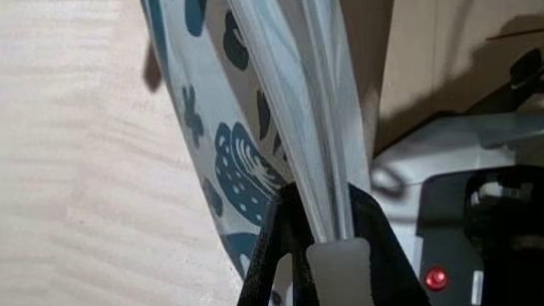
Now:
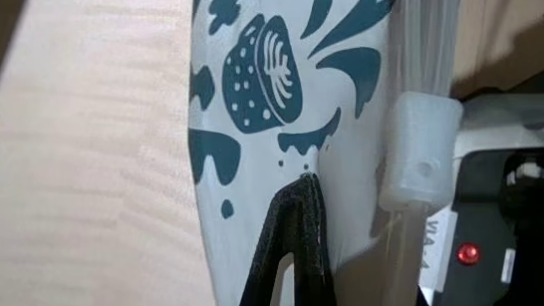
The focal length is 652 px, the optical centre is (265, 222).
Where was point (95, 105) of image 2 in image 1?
[19, 168]
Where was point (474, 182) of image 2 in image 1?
[438, 206]
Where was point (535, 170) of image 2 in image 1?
[497, 189]
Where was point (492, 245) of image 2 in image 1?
[460, 269]
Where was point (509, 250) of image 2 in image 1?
[477, 272]
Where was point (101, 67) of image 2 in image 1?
[23, 129]
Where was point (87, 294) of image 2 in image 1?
out of view
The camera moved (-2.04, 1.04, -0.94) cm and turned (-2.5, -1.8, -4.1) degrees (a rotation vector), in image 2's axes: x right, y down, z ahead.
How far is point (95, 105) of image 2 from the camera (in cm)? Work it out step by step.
In image 1: (19, 168)
Lens distortion: small
Corrected for the turn = (19, 168) rotated by (2.5, 1.8, 4.1) degrees = (46, 123)
Disparity in x = 46 - 95 = -49 px
Pixels from centre = 46 - 265 = -219 px
Depth = (focal length * move right - pixels from centre * move ahead) / disparity = (652 * (-2.04) - (-219) * (-0.94)) / (-49) = (-1330.08 - 205.86) / (-49) = -1535.94 / (-49) = 31.3 cm
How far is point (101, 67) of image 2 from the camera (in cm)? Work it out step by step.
In image 1: (23, 129)
Lens distortion: small
Corrected for the turn = (23, 129) rotated by (2.5, 1.8, 4.1) degrees = (52, 85)
Disparity in x = 52 - 101 = -49 px
Pixels from centre = 52 - 265 = -213 px
Depth = (focal length * move right - pixels from centre * move ahead) / disparity = (652 * (-2.04) - (-213) * (-0.94)) / (-49) = (-1330.08 - 200.22) / (-49) = -1530.3 / (-49) = 31.2 cm
